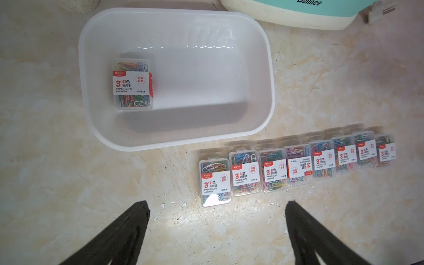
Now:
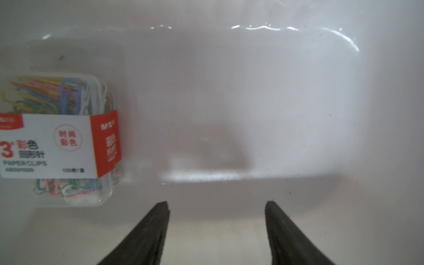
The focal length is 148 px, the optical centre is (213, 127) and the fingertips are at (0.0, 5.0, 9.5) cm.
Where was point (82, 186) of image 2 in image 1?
[141, 101]
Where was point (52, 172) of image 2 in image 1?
[133, 92]
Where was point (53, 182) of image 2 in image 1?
[131, 98]
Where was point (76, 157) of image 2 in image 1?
[142, 86]
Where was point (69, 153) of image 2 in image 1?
[140, 85]
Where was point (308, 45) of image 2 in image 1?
[222, 53]
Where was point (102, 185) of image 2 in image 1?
[149, 100]
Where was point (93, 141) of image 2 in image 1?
[149, 80]
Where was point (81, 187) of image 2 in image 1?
[141, 102]
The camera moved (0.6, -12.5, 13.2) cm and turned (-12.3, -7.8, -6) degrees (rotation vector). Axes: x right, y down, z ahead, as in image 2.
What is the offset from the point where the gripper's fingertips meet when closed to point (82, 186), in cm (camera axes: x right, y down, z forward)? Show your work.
Match in image 1: (141, 101)
Lens distortion: small
With the camera's turn undone = (141, 101) rotated by (12.3, 7.8, 6) degrees = (165, 62)
Shift in y = 62 - 186 = -124 px
Pixels from centre = 62 - 127 = -65 px
Depth = (focal length · move down - pixels from centre · move ahead) / shift = (148 · (-12.5) - (-65) · 13.2) / (-124) = (-1850 - (-858)) / (-124) = -992 / (-124) = 8.0 cm
Right of the camera ≈ -7.1 cm
Down from the camera ≈ 3.0 cm
Offset = (right, down, depth) - fingertips = (-7.1, 3.0, 8.0) - (0.0, 5.0, 9.5) = (-7.1, -2.0, -1.5) cm
Between the fingers? no
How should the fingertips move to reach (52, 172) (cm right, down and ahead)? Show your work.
Match in image 1: (133, 92)
Lens distortion: small
With the camera's turn undone = (133, 92) rotated by (12.3, 7.8, 6) degrees = (158, 52)
Shift in y = 52 - 172 = -120 px
Pixels from centre = 52 - 127 = -75 px
Depth = (focal length · move down - pixels from centre · move ahead) / shift = (148 · (-12.5) - (-75) · 13.2) / (-120) = (-1850 - (-990)) / (-120) = -860 / (-120) = 7.2 cm
Right of the camera ≈ -7.8 cm
Down from the camera ≈ 2.0 cm
Offset = (right, down, depth) - fingertips = (-7.8, 2.0, 7.2) - (0.0, 5.0, 9.5) = (-7.8, -3.0, -2.3) cm
Between the fingers? no
